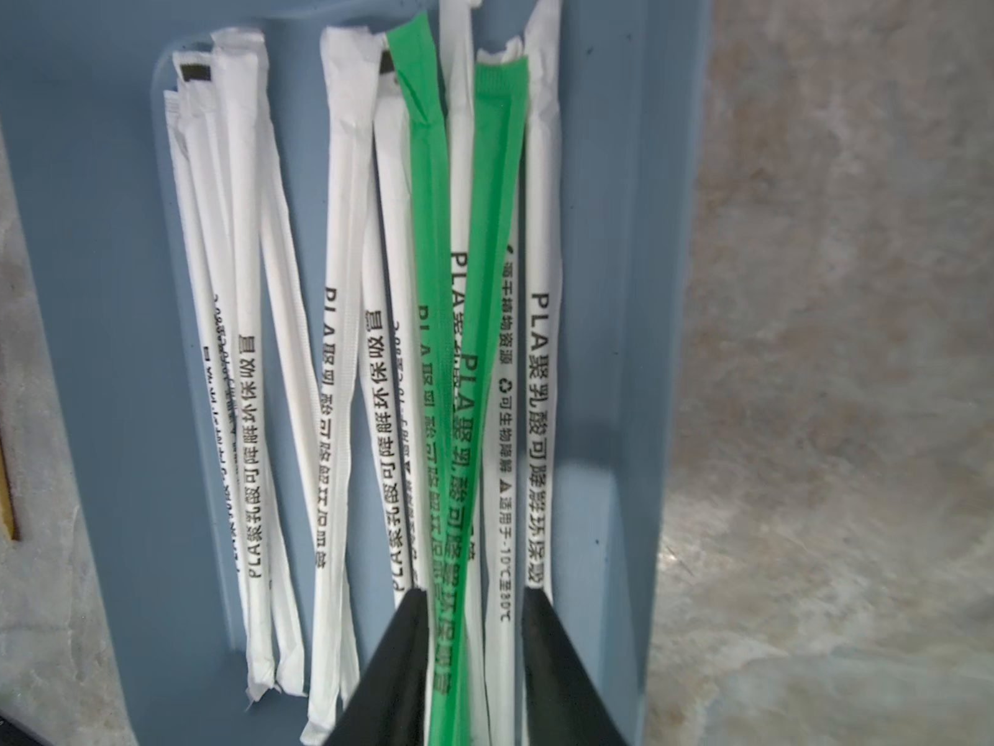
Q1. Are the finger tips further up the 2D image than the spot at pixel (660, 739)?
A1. Yes.

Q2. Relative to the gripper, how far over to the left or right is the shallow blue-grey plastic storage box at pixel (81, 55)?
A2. 13.0 centimeters left, roughly.

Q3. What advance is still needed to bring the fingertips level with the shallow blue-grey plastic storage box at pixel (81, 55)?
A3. 9.5 centimeters forward.

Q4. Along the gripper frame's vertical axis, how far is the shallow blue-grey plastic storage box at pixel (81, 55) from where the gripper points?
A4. Offset is 11.3 centimeters up.

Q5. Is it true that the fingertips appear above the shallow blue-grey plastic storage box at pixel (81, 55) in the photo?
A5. No.

